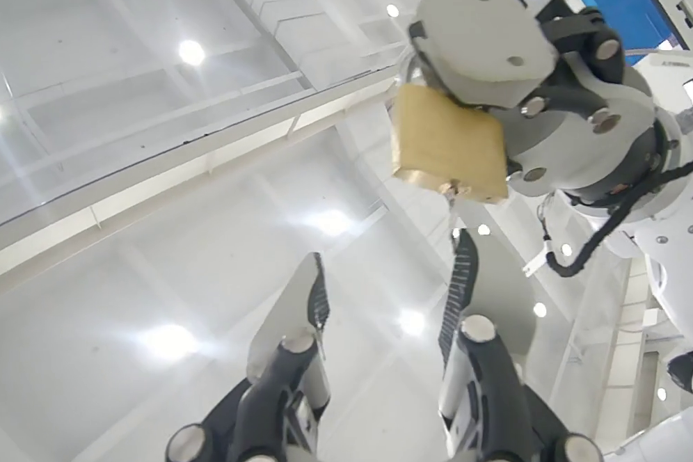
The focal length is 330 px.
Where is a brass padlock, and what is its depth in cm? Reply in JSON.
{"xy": [445, 146], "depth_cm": 11.3}
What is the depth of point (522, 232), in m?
4.998
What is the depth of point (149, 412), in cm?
301.3
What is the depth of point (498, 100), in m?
0.112
